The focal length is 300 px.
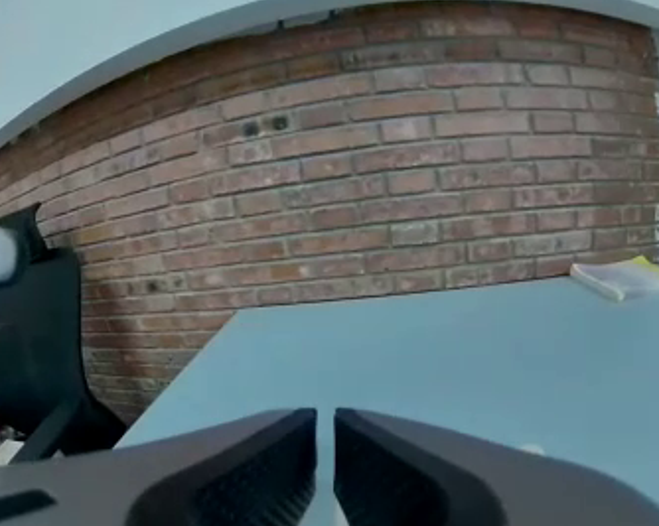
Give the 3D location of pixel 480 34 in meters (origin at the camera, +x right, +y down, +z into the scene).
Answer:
(0.344, -0.526, 0.542)

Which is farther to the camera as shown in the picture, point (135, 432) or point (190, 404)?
point (190, 404)

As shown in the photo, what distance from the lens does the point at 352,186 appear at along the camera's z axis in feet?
2.188

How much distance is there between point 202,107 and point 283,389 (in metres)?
0.665

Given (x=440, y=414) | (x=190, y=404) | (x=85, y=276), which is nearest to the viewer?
(x=440, y=414)

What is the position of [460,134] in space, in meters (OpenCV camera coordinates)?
(0.294, -0.289, 0.609)

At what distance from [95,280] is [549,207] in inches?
51.75

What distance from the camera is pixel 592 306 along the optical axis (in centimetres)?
48.5

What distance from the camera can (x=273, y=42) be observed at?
600 mm

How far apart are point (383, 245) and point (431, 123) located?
299 mm

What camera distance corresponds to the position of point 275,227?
2.330 feet

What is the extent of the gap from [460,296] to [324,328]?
0.322m

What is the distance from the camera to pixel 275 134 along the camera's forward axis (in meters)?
0.656

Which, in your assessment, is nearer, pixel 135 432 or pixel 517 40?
pixel 135 432

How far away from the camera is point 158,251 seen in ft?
2.505

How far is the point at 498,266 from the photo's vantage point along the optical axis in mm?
670

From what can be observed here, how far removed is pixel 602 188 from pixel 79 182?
1465mm

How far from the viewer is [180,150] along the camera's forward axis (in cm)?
68.9

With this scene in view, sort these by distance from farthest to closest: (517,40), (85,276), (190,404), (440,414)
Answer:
(85,276)
(517,40)
(190,404)
(440,414)

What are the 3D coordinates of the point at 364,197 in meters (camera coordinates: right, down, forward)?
(0.079, -0.149, 0.670)

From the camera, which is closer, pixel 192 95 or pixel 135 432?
pixel 135 432

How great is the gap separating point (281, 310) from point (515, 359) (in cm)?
52.5

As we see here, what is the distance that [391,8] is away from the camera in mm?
552
